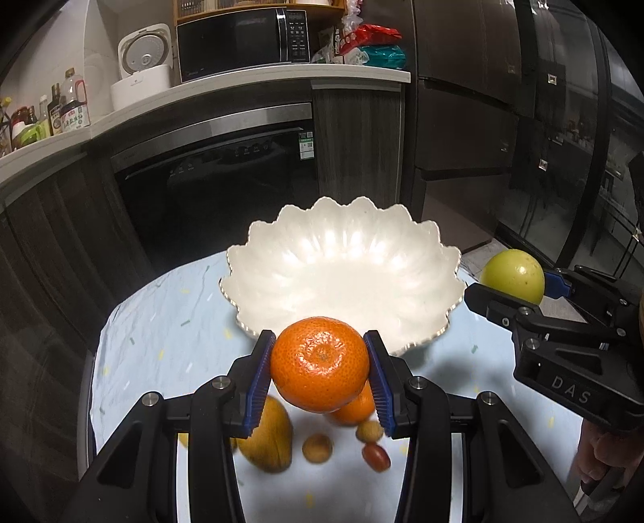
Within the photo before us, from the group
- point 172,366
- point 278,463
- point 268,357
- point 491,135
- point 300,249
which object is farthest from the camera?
point 491,135

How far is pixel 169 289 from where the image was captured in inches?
13.44

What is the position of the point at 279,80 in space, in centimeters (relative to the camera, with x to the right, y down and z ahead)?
(-10.4, -50.1, 49.2)

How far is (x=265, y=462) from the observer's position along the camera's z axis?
0.15 meters

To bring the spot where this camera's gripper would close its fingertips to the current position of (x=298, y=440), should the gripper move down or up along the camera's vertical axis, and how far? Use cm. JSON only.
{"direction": "down", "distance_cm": 11.7}

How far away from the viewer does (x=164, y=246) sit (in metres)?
0.66

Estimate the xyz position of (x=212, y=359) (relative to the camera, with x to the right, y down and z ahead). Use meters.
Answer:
(-0.123, 0.099, 0.253)

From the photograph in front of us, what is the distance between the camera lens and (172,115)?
45.1cm

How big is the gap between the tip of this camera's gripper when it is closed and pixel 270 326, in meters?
0.14

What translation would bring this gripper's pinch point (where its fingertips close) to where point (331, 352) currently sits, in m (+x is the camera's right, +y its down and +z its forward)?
(0.005, -0.003, -0.036)

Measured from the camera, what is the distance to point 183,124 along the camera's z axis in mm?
479

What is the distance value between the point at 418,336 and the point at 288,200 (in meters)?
0.62

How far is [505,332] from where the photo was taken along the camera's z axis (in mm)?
242

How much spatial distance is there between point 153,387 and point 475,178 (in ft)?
3.84

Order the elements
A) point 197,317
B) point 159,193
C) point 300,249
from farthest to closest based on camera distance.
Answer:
1. point 159,193
2. point 300,249
3. point 197,317

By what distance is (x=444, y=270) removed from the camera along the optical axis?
0.28 meters

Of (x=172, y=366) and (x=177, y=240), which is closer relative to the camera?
(x=172, y=366)

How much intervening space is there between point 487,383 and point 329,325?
22.4cm

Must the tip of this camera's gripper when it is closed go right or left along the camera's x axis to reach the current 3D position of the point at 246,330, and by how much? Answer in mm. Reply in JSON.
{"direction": "left", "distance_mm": 63}

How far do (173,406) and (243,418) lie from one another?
0.03m

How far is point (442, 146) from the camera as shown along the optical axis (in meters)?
0.71

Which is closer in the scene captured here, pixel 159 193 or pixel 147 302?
pixel 147 302

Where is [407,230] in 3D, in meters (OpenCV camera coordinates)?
(0.130, -0.063, 0.343)

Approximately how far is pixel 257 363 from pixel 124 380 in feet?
0.90

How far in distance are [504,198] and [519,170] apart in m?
0.24

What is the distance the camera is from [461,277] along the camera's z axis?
12.54 inches

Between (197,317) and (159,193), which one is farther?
(159,193)
